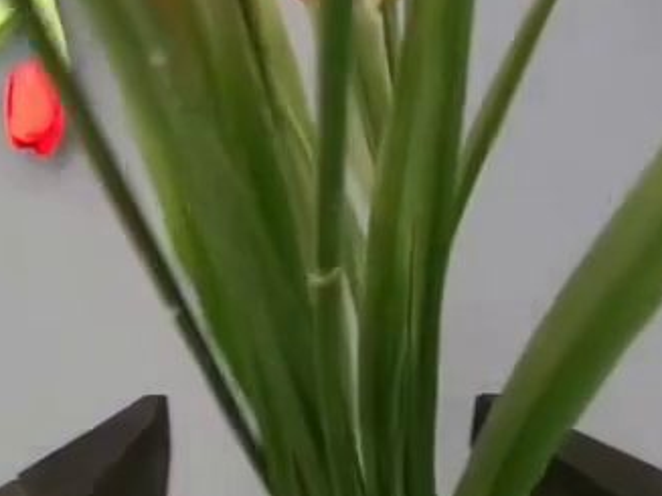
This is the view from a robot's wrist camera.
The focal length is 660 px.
Input: What lateral and vertical jog brings the TCP onto the line toward the red tulip at (33, 104)?
Output: left: 128 millimeters and up: 42 millimeters
